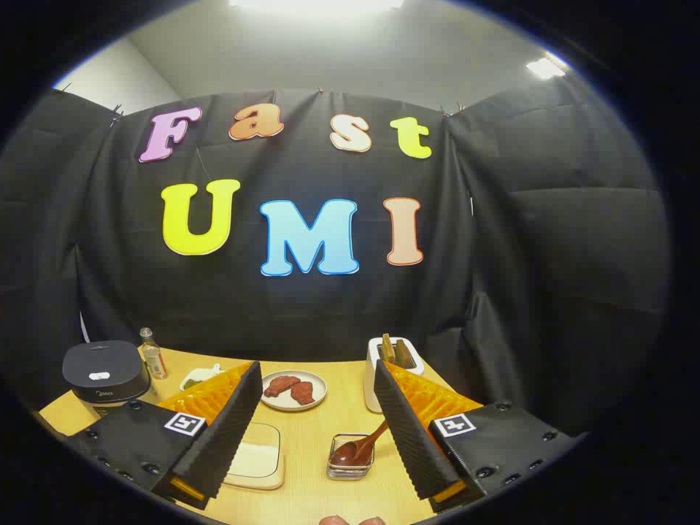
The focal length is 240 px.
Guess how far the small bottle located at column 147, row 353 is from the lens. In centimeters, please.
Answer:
44
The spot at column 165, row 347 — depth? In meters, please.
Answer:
0.67
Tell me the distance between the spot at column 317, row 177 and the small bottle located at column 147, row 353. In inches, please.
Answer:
36
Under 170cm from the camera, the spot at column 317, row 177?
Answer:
Yes
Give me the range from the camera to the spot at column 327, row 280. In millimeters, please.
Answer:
841
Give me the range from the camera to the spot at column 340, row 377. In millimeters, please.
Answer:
658
